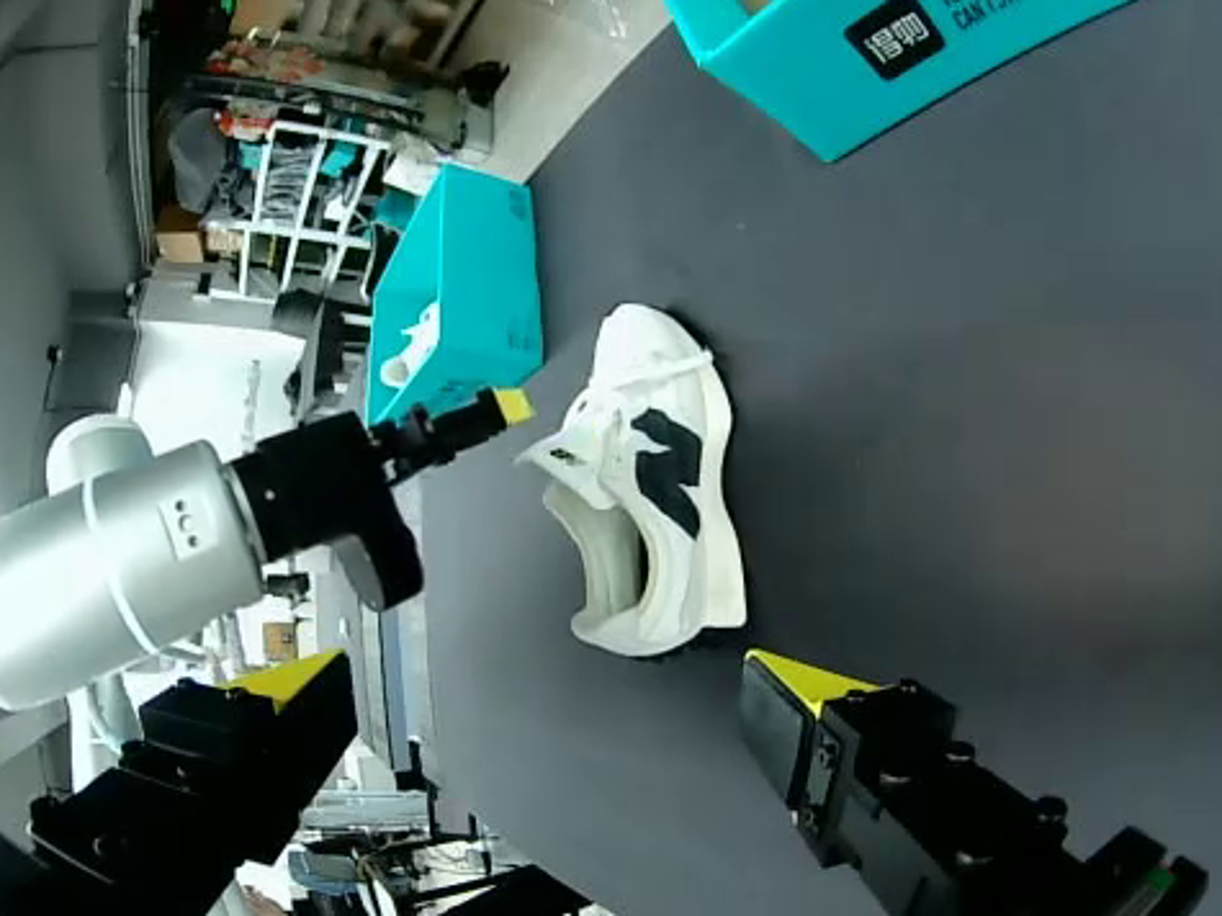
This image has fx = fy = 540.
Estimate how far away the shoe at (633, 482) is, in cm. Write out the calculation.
True span ~ 13.8 cm
Opposite edges: (549, 508), (724, 454)
Span in the image = sqrt((724 - 549)**2 + (508 - 454)**2) = 183 px
Depth = focal length * true span / span in the image = 540 * 13.8 / 183 = 40.7 cm
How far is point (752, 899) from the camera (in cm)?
31.1
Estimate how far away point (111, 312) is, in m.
3.857
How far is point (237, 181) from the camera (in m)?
2.968
